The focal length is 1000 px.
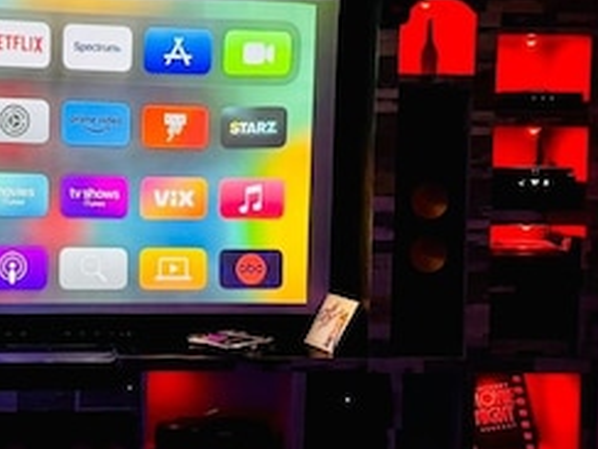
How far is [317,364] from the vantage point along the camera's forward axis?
5.02m

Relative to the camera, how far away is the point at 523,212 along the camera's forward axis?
5249 mm

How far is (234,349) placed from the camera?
4.97m

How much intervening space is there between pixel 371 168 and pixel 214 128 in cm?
83

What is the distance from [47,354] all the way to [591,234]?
2802 mm

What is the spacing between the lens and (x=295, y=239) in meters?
5.37

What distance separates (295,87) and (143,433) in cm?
194

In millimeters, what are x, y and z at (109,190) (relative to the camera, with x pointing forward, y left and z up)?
(5064, 977, 176)

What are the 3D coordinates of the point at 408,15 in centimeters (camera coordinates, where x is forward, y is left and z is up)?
(502, -53, 103)

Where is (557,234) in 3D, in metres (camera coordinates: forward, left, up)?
(5.42, -1.31, -0.05)

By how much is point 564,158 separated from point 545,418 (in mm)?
1383

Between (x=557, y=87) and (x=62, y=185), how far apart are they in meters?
2.61

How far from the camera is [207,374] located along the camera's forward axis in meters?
5.31

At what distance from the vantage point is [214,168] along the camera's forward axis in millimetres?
5203

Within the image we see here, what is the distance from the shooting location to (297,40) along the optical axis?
5267mm

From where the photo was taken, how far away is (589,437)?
5371 mm

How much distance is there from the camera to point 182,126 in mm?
5139

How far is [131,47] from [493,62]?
182 cm
